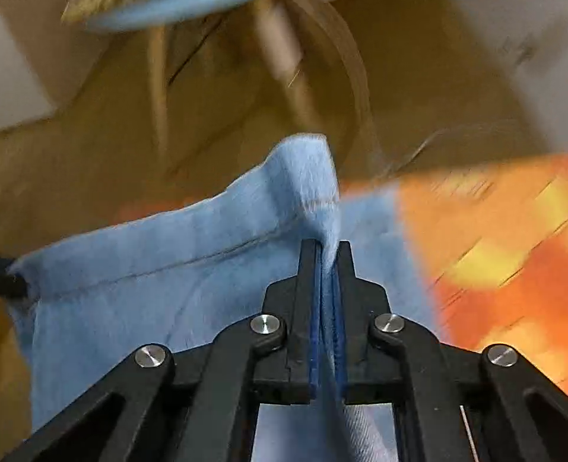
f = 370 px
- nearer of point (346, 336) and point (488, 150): Point (346, 336)
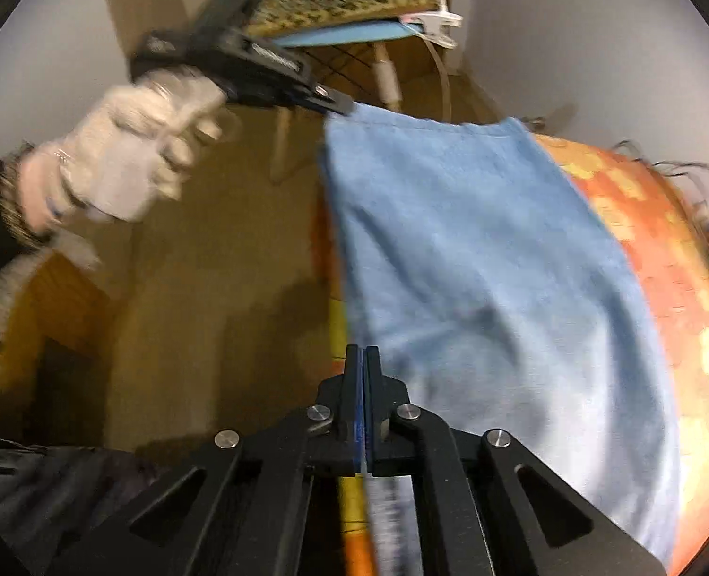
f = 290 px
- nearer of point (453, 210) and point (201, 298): Point (453, 210)
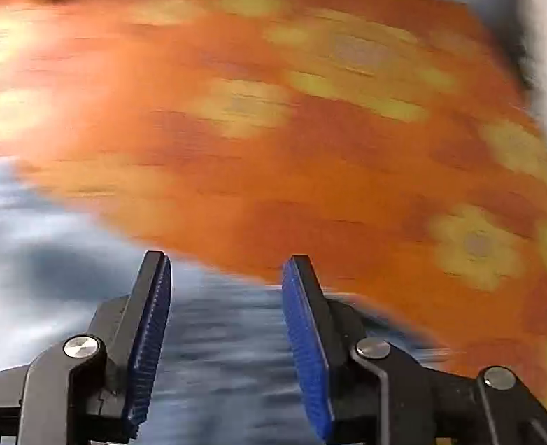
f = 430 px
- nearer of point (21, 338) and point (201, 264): Point (21, 338)
